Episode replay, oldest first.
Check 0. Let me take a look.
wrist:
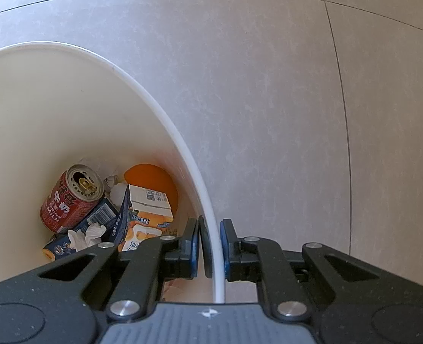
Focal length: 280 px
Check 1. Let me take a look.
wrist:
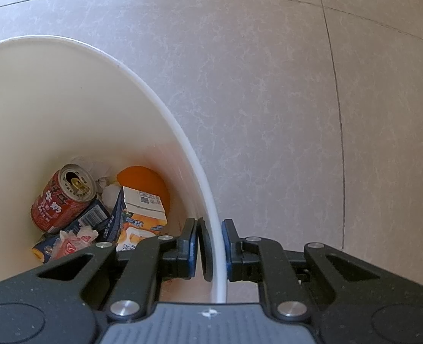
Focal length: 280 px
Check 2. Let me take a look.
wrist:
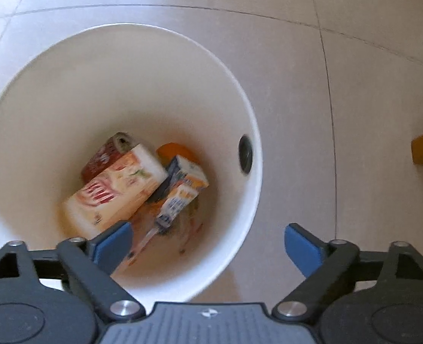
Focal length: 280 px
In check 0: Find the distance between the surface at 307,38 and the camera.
Approximately 38.4 centimeters
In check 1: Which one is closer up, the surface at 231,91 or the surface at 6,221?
The surface at 6,221
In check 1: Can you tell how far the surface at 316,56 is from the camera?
Approximately 38.2 centimeters
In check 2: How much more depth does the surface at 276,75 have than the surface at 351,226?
Approximately 7.5 centimeters
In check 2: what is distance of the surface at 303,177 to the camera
Approximately 45.9 centimeters
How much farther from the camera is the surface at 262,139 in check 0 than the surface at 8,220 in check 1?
16.2 centimeters
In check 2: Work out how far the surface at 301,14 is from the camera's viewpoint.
Approximately 57.3 centimeters
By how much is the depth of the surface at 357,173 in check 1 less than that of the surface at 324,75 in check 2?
16.3 centimeters
